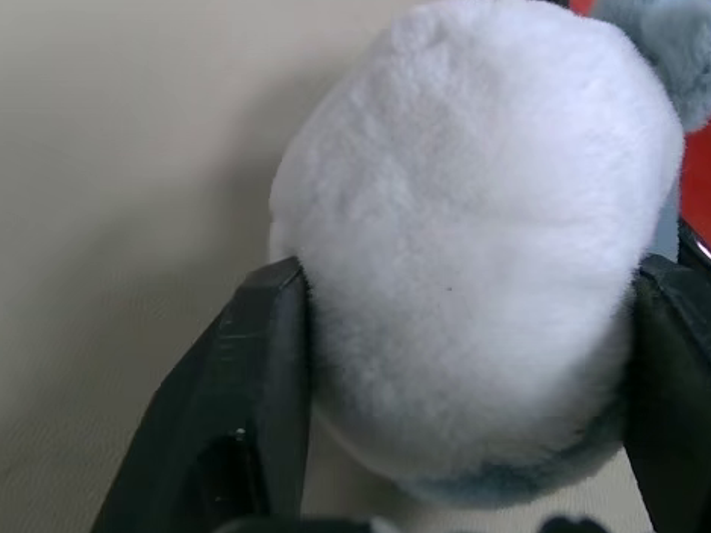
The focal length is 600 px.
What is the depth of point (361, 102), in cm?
9.0
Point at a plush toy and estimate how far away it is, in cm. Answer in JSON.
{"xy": [476, 259], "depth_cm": 7.6}
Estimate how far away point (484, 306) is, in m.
0.074
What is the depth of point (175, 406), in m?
0.065
